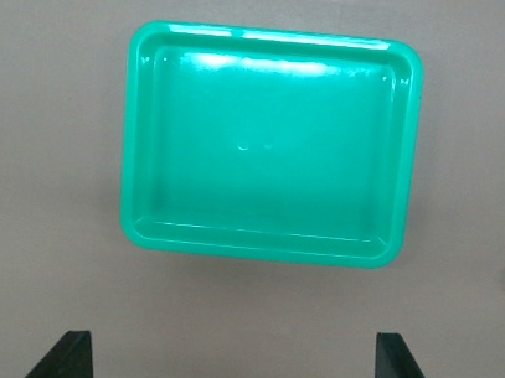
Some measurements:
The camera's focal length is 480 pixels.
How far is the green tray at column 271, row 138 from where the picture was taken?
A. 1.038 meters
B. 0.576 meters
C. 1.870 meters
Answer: B
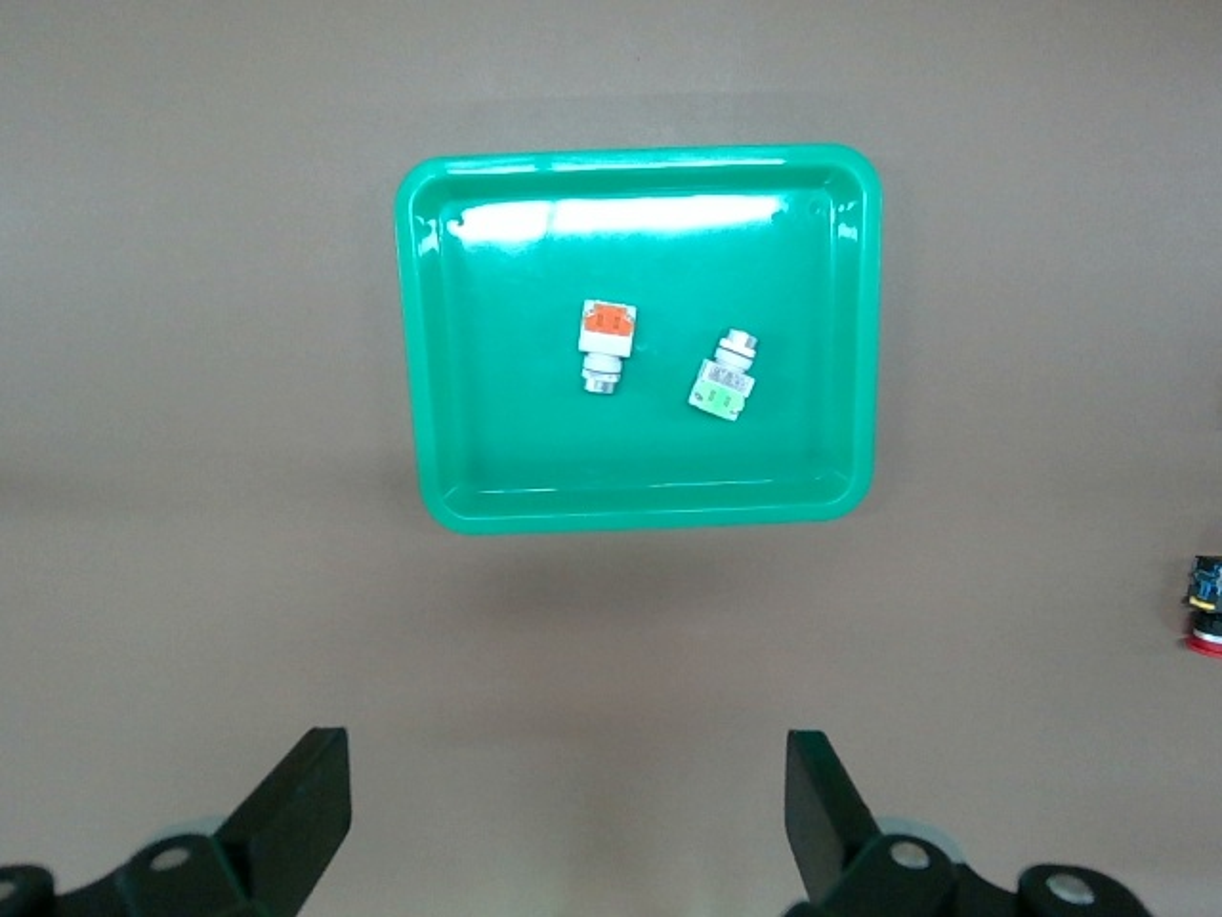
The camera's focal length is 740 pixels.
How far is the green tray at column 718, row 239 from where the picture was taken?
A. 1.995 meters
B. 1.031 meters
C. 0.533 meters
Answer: C
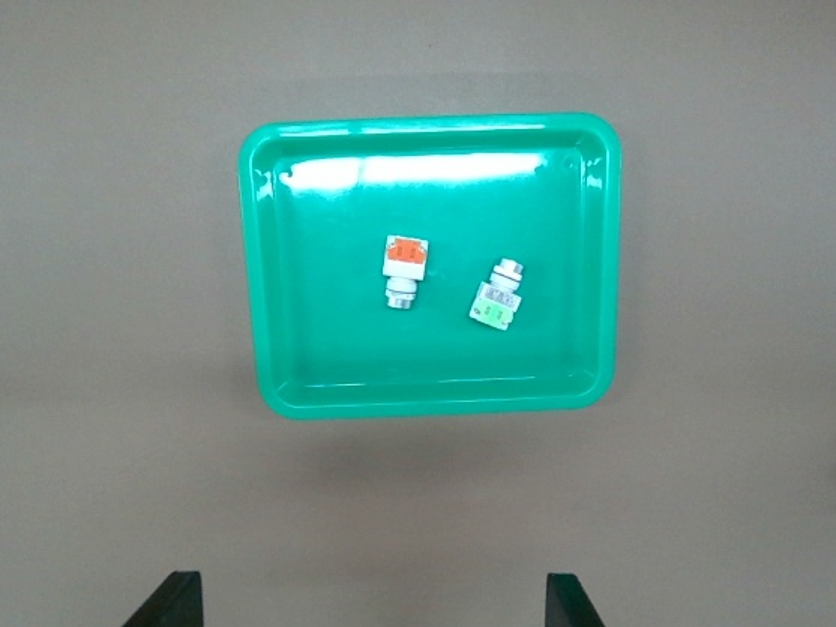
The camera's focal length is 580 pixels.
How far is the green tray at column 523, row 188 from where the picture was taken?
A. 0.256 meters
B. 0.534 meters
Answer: B
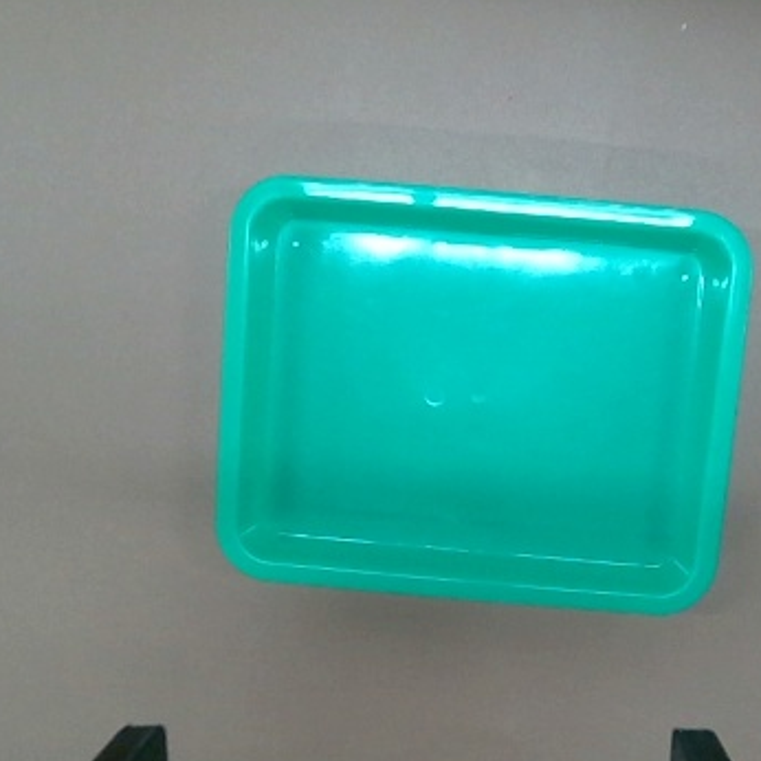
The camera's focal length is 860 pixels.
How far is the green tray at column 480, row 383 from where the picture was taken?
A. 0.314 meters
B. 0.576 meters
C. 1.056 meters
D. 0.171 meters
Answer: B
